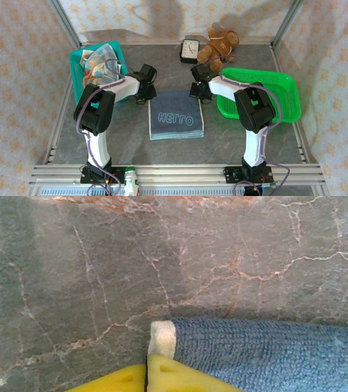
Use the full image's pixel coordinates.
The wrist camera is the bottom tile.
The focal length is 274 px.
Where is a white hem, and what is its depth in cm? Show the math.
Position in the image: (161, 340)
Opposite edges: (161, 355), (165, 320)
Size in the image = √((165 − 161)² + (355 − 320)²) = 35 px
Real size ≈ 1.1 cm
Distance from the camera = focal length × real size / size in the image = 274 × 1.1 / 35 = 8.6 cm
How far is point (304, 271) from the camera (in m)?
0.10
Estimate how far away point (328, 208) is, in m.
0.09
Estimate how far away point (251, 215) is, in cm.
9.1
